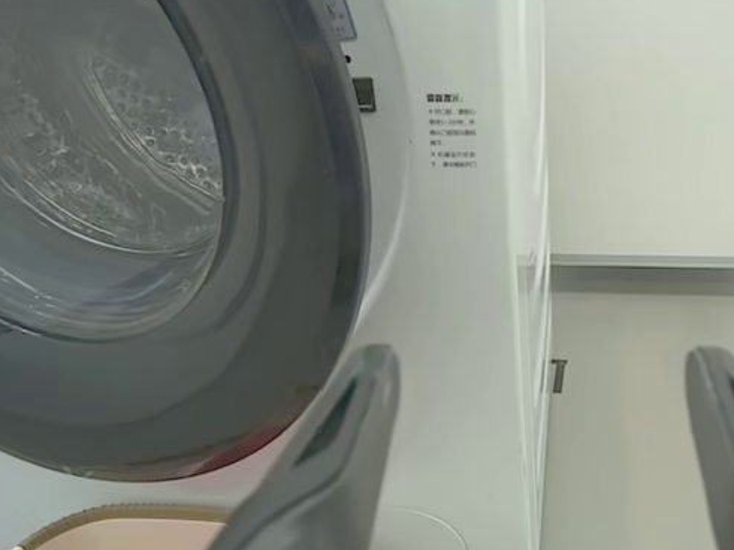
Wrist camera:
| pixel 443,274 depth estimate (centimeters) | 44.7 |
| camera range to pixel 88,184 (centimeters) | 53.5 |
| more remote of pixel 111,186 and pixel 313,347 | pixel 111,186 |
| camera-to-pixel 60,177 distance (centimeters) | 53.7 |
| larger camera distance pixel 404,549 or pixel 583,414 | pixel 583,414 |
